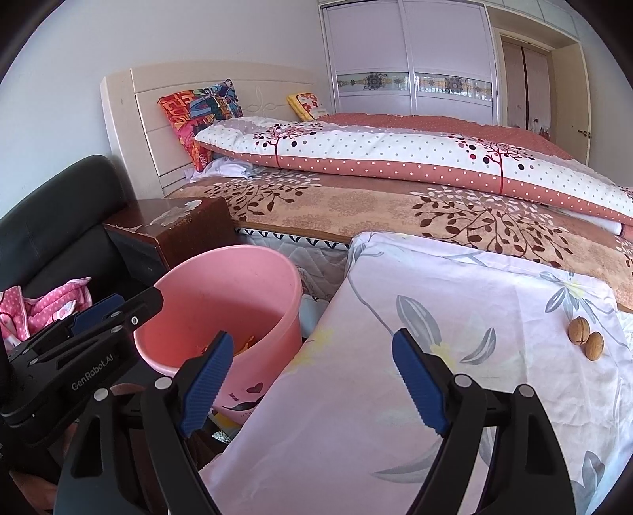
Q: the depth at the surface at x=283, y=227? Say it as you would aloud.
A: four hundred eighty-four millimetres
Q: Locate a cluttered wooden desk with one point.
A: not in view
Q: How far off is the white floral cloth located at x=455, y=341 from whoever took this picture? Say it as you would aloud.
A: two hundred twenty millimetres
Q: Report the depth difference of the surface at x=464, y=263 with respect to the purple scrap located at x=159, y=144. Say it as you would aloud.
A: not in view
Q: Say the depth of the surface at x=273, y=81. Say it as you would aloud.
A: one thousand two hundred thirty-five millimetres
